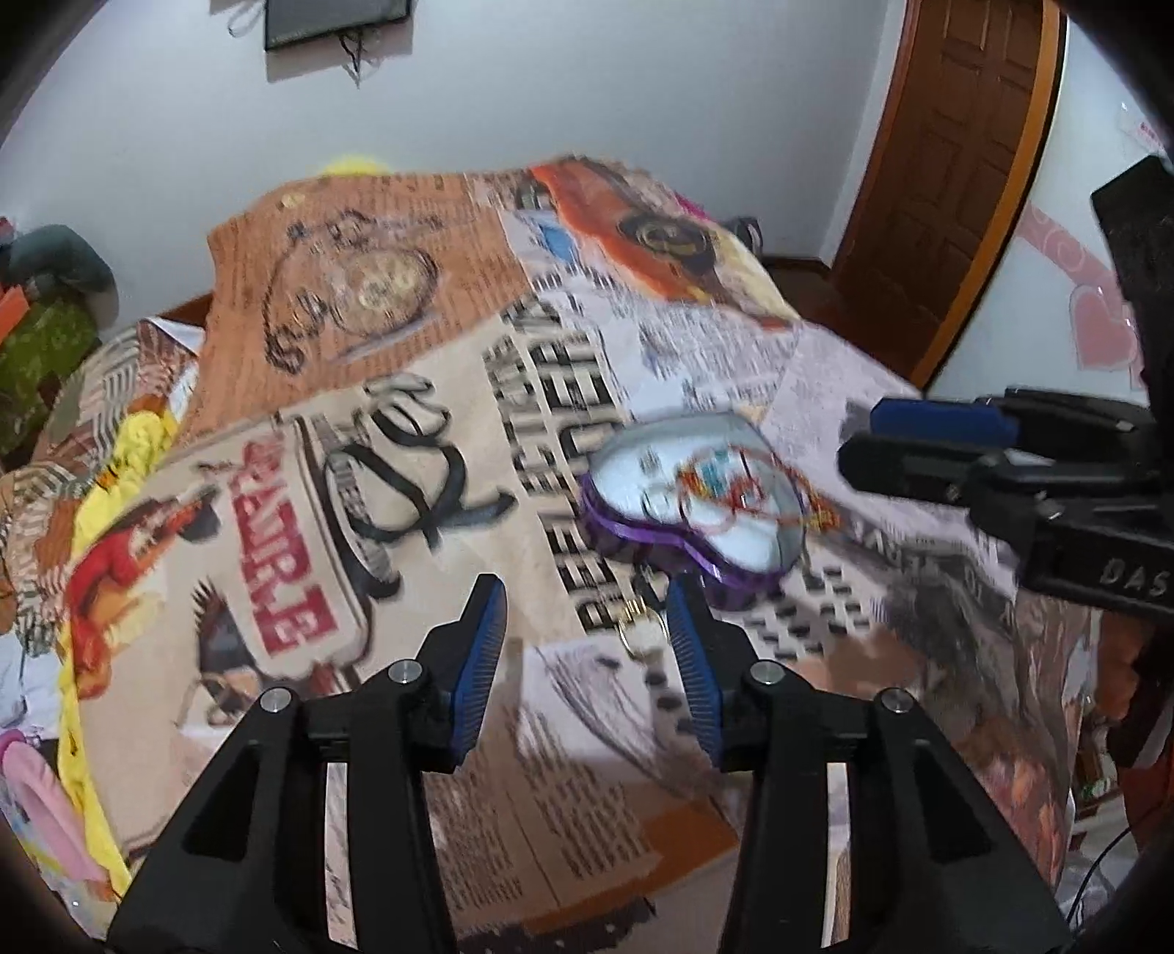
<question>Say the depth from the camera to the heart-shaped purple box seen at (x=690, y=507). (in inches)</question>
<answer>7.6</answer>
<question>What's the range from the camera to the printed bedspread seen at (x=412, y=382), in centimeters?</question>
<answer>29.4</answer>
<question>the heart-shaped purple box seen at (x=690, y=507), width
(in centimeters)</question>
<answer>9.9</answer>
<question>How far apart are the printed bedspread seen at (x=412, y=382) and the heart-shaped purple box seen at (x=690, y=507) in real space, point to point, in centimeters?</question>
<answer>21.1</answer>
